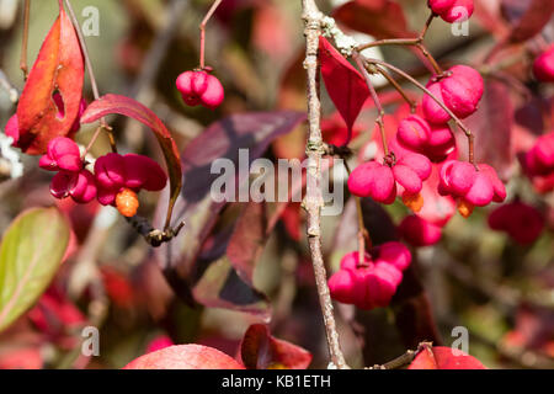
depth reading for the slender stem near <438, 102>: 234mm.
depth reading for the pink seed capsule near <201, 89>: 244mm.
depth reading for point <245, 253>: 264mm.
depth reading for point <281, 122>: 294mm.
